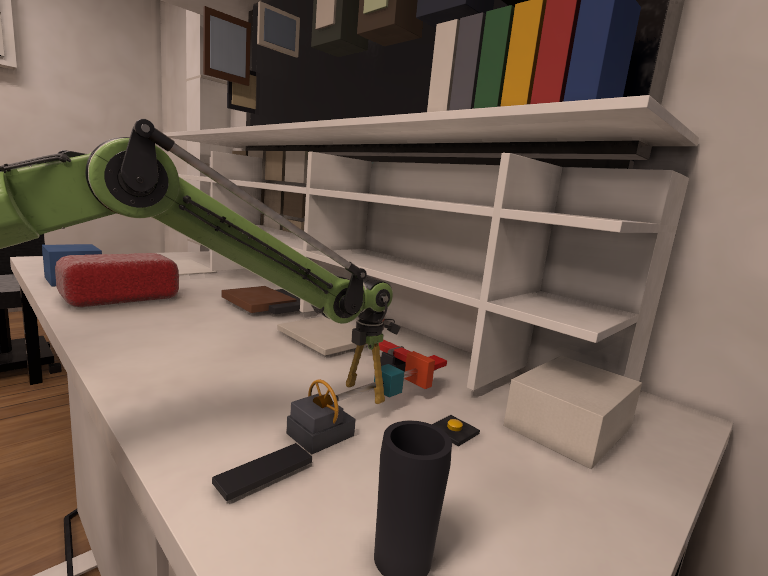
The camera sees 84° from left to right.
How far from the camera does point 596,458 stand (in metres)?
0.95

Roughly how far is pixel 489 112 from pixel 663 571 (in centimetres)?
101.4

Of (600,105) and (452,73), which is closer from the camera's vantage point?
(600,105)

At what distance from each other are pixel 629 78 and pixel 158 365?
1597mm

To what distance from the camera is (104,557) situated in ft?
4.02

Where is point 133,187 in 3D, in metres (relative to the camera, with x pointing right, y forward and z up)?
(-0.367, 0.620, 0.147)

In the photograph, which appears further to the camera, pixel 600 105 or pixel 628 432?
pixel 628 432

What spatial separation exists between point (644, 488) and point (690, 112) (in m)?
1.06

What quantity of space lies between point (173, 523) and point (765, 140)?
1.63 m

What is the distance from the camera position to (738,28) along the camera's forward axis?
3.766 ft

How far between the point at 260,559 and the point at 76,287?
144.1cm

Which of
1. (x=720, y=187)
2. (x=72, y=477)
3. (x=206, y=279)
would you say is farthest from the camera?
(x=206, y=279)

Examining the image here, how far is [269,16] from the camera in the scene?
2002mm

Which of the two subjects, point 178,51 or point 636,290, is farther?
point 178,51

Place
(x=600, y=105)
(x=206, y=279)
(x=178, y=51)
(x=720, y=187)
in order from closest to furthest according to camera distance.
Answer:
(x=600, y=105)
(x=720, y=187)
(x=206, y=279)
(x=178, y=51)

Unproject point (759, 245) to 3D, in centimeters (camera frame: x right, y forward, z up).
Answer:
(102.6, 115.7, 11.6)

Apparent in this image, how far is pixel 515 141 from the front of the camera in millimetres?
1466

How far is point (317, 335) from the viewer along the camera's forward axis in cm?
151.8

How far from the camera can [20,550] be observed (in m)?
1.47

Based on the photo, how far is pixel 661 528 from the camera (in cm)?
78.1

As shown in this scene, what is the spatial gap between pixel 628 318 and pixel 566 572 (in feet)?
2.24

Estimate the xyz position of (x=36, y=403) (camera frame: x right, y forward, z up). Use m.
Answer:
(-1.933, 2.355, -0.642)

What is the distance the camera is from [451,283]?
135.0 centimetres
